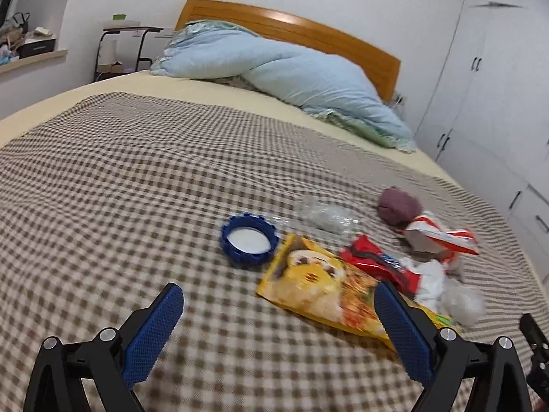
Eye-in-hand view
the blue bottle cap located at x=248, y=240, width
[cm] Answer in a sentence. The blue bottle cap located at x=248, y=240 is approximately 5 centimetres in width.
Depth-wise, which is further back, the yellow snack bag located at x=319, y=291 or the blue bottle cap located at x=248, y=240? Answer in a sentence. Comparing how far the yellow snack bag located at x=319, y=291 and the blue bottle cap located at x=248, y=240 are from the camera, the farther is the blue bottle cap.
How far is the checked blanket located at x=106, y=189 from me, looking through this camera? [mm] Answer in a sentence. In this image, the depth of the checked blanket located at x=106, y=189 is roughly 226 millimetres.
